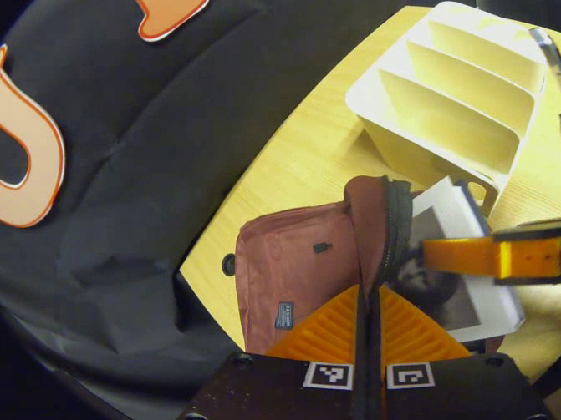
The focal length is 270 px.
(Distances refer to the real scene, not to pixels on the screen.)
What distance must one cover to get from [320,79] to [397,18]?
0.370m

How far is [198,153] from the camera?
1.492 feet

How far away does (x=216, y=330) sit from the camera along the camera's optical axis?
0.574 m

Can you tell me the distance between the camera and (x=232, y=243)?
22.24 inches

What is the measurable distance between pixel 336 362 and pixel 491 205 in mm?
318

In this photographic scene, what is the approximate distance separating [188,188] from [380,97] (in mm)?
387

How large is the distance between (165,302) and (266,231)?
0.339 metres

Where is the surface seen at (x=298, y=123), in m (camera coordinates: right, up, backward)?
(0.035, 0.223, -0.587)

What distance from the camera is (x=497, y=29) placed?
24.4cm

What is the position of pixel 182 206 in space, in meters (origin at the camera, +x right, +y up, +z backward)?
(-0.199, 0.003, -0.514)

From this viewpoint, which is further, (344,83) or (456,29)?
(344,83)

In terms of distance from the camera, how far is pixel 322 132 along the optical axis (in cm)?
54.1

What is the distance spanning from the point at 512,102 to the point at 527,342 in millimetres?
423

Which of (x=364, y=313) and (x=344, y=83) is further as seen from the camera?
(x=344, y=83)

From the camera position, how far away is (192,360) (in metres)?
0.534

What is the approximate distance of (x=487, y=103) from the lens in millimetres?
291

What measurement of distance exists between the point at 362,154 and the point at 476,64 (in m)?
0.294

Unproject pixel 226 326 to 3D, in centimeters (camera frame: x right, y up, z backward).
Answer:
(-13.0, -27.8, -51.4)

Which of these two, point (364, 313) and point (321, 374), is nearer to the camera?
point (321, 374)

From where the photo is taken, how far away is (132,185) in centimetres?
39.6

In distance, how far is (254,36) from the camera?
1.132 ft

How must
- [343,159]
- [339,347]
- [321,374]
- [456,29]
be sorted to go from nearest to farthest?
[321,374] → [339,347] → [456,29] → [343,159]

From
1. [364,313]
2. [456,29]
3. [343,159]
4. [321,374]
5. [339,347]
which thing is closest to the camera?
[321,374]
